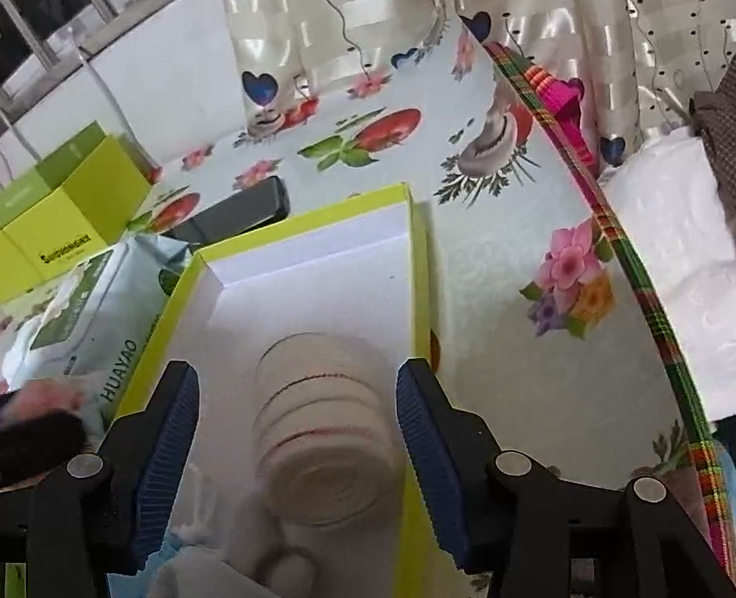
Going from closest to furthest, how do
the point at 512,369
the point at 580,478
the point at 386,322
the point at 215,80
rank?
the point at 580,478 < the point at 512,369 < the point at 386,322 < the point at 215,80

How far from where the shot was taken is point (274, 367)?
0.170 meters

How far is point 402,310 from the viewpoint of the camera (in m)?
0.243

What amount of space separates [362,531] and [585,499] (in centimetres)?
10.5

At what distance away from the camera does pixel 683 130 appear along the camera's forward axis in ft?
1.491

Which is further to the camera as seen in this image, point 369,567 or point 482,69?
point 482,69

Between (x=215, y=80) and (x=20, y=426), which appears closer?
(x=20, y=426)

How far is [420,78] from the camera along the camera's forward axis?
439 millimetres

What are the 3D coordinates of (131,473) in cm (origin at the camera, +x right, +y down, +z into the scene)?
(-4.1, 3.2, 7.4)

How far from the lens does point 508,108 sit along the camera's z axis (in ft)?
0.908

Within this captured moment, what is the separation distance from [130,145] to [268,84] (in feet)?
0.783

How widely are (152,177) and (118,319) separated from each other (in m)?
0.424

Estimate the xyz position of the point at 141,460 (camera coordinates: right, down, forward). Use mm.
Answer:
(-40, 31, 78)

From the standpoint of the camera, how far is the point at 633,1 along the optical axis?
0.393 m

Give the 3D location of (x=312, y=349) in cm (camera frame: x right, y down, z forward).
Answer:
(-2.0, 1.8, 17.3)

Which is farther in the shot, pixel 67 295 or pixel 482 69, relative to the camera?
pixel 482 69

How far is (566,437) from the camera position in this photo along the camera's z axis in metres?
0.161

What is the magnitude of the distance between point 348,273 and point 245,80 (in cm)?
34.8

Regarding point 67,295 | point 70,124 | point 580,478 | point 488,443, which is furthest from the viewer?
point 70,124

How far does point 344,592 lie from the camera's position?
0.480ft

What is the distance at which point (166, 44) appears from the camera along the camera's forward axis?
491 mm

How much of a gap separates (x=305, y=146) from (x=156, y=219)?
0.192 metres
